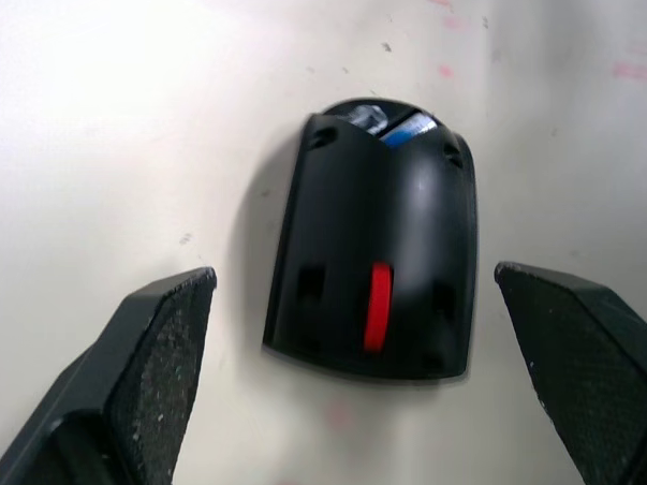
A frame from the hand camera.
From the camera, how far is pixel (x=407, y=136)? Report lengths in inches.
Pixel (x=407, y=136) sits about 5.6in away.

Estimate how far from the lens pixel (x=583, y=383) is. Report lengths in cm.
Around 7.2cm.

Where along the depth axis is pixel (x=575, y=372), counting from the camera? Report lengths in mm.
Depth: 74mm.

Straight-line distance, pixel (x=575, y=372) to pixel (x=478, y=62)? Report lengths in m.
They're about 0.164m apart.

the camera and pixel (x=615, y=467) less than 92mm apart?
yes

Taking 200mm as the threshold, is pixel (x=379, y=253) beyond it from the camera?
no

